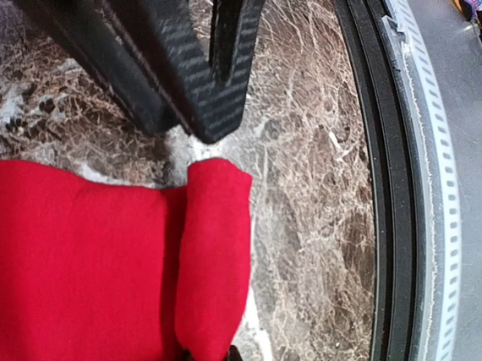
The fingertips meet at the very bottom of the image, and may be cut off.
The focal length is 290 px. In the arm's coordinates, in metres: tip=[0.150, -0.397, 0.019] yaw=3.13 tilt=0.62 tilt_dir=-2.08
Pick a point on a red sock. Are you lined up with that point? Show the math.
Red sock: pixel (79, 282)
Going straight down, the gripper lands at: (201, 345)
Gap right in the picture ≈ -0.041 m
Gap up in the picture ≈ 0.028 m
Picture right, in the arm's axes = (cos(yaw), sin(yaw)) = (cos(3.13), sin(3.13)) = (-1.000, 0.012)
Picture up, in the arm's axes = (-sin(yaw), cos(yaw)) = (-0.012, -1.000)
Move = gap right × picture right + gap up × picture up = -0.041 × (-1.000, 0.012) + 0.028 × (-0.012, -1.000) = (0.041, -0.028) m
Goal = tip + move = (0.150, -0.397) + (0.041, -0.028) = (0.191, -0.425) m
Length of the move = √(0.041² + (-0.028)²) = 0.050 m
Lined up (within 0.02 m)? 0.050 ≥ 0.02, so no
